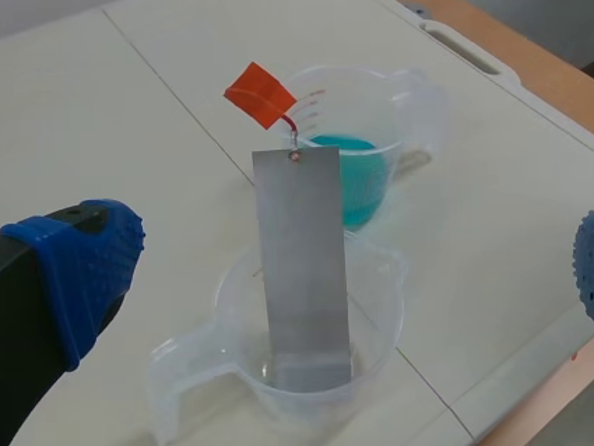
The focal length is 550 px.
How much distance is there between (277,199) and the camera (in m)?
0.278

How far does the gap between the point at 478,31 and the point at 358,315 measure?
2.304 feet

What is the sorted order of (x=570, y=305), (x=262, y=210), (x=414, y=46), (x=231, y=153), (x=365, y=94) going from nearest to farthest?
(x=262, y=210)
(x=570, y=305)
(x=365, y=94)
(x=231, y=153)
(x=414, y=46)

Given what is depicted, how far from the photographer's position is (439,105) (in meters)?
0.443

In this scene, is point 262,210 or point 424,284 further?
point 424,284

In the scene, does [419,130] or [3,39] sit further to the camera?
[3,39]

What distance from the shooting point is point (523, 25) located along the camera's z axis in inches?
45.59

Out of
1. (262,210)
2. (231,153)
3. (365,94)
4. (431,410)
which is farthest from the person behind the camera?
(231,153)

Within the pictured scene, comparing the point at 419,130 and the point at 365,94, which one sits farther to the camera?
the point at 419,130

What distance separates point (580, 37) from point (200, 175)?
1244mm

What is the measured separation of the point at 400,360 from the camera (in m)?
0.336

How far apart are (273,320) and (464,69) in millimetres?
340

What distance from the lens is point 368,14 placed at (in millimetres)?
566

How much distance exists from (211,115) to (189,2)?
0.182m

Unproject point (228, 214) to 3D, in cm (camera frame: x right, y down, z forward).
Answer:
(-5.0, -0.6, 40.5)

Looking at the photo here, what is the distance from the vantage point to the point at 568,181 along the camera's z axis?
0.427 m

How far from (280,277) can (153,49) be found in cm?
33.3

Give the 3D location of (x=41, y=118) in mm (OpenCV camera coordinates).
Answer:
(-217, -89, 467)

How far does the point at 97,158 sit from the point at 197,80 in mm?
120

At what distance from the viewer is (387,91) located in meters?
0.394

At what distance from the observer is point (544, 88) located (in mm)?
805

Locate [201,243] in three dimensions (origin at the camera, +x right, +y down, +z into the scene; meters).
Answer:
(-0.067, 0.015, 0.389)

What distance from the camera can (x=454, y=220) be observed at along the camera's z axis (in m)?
0.403
